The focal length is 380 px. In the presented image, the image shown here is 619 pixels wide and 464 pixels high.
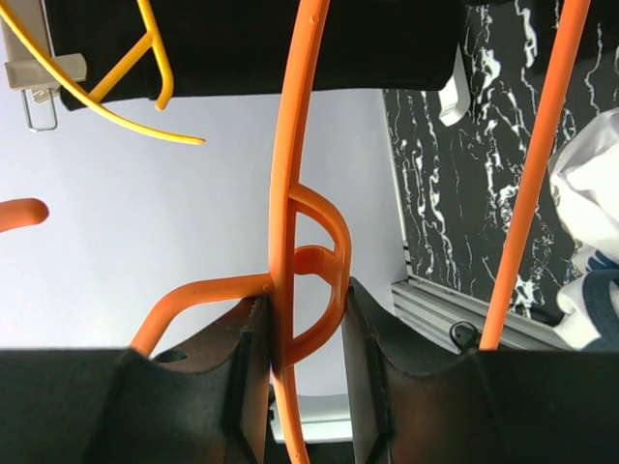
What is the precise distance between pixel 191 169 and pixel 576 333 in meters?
0.566

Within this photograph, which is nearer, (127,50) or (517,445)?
(517,445)

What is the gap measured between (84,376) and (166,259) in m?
0.653

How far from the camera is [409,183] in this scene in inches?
24.45

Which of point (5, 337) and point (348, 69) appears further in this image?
point (5, 337)

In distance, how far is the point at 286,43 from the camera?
311 mm

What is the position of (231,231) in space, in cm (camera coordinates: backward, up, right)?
(-66.8, 0.8, -14.4)

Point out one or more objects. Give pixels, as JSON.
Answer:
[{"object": "hanger", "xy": [290, 145]}]

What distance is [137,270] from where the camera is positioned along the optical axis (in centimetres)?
63.3

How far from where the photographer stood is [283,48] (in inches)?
12.26

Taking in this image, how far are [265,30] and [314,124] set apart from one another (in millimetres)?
384

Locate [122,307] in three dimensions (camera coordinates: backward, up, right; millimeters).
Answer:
(-635, -121, -322)

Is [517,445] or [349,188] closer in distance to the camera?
[517,445]

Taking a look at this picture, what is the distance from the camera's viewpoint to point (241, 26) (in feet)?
0.986

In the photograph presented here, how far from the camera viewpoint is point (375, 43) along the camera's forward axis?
32.8 cm

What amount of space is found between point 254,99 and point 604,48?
1.603 ft

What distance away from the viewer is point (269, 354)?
7.6cm

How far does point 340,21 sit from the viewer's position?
310mm
